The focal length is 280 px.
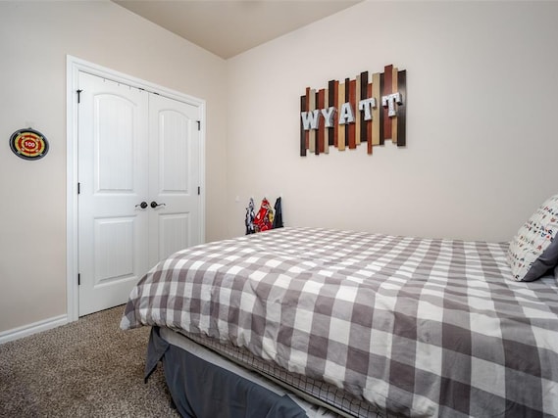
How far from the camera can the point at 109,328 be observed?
6.92ft

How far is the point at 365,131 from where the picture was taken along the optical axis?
8.38 ft

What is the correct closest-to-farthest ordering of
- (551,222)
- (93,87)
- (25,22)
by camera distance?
(551,222) → (25,22) → (93,87)

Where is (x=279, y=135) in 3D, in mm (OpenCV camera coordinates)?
(5, -824, 3138)

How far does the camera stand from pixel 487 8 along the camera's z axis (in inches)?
81.8

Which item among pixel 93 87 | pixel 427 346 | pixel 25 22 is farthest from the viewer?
pixel 93 87

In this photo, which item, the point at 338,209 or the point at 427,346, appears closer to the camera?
the point at 427,346

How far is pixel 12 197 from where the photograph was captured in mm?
1904

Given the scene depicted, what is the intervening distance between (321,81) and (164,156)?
179 centimetres

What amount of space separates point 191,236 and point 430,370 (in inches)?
113

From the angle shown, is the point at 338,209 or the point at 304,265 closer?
the point at 304,265

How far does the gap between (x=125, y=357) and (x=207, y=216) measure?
1.88 meters

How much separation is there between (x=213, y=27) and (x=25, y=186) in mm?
2280

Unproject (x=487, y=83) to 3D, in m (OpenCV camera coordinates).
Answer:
(1.50, -0.90, 2.08)

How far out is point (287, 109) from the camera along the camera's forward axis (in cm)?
307

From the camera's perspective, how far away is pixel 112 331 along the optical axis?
206cm

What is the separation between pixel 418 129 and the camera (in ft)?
7.67

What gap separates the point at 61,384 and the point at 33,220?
1213mm

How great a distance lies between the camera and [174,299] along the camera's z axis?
47.6 inches

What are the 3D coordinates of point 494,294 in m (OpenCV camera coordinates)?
(0.65, 0.26, 0.87)

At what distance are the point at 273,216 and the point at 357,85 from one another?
5.09ft

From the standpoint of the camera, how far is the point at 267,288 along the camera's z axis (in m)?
1.01
